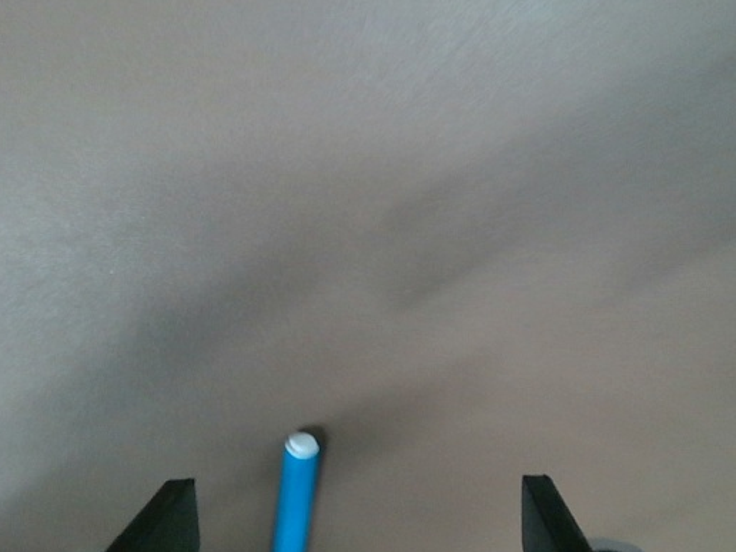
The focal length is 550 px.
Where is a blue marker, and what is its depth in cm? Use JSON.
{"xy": [291, 528], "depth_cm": 26.2}
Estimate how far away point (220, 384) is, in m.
0.26
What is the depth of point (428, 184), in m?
0.23
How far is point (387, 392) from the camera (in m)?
0.26
